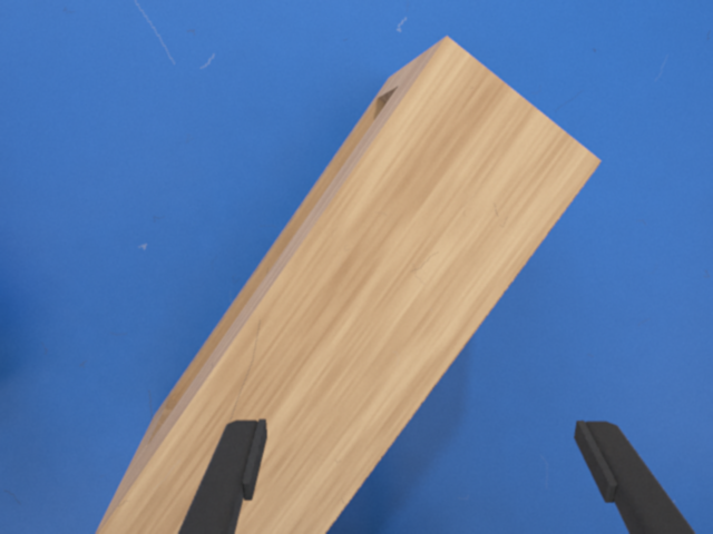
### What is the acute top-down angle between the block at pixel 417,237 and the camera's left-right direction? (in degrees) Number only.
54

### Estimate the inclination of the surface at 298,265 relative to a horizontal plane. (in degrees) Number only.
0

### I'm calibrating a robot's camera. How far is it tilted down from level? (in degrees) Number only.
77

